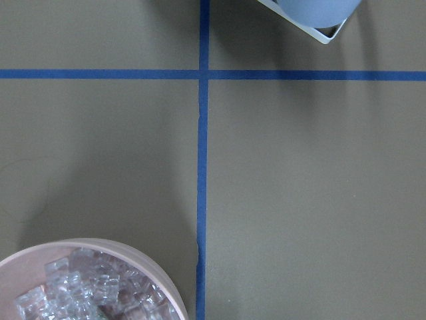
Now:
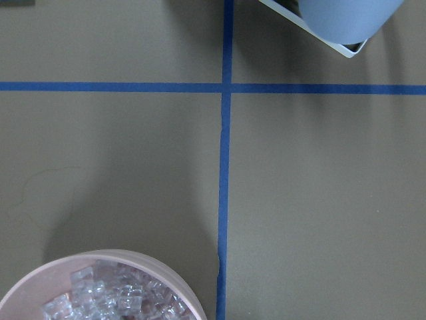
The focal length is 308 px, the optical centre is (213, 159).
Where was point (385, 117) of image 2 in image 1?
[361, 102]
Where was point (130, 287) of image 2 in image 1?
[107, 276]
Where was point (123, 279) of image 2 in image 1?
[100, 269]
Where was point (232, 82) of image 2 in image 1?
[210, 68]
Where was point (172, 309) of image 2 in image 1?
[151, 298]
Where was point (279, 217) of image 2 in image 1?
[258, 204]
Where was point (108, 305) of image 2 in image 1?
[85, 296]
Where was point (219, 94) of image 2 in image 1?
[197, 81]
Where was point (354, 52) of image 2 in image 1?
[329, 37]
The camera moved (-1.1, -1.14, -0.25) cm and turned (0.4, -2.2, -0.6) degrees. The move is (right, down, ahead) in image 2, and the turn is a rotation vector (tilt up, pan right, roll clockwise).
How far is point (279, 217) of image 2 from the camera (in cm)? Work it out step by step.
Match in image 1: (258, 204)
Lens distortion: small
Without the rotation = (258, 204) rotated by (-0.4, 2.2, 0.6) degrees = (270, 207)
Parallax in y = 207 - 217 = -10 px
Pixels from centre = 207 - 159 = 48 px
Depth = (focal length × move down - pixels from centre × move ahead) / parallax = (308 × (-1.14) - 48 × (-0.25)) / (-10) = (-351.12 - (-12)) / (-10) = -339.12 / (-10) = 33.9 cm
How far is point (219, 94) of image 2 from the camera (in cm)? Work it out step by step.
Match in image 1: (197, 81)
Lens distortion: small
Without the rotation = (197, 81) rotated by (-0.4, 2.2, 0.6) degrees = (210, 83)
Parallax in y = 83 - 94 = -11 px
Pixels from centre = 83 - 159 = -76 px
Depth = (focal length × move down - pixels from centre × move ahead) / parallax = (308 × (-1.14) - (-76) × (-0.25)) / (-11) = (-351.12 - 19) / (-11) = -370.12 / (-11) = 33.6 cm
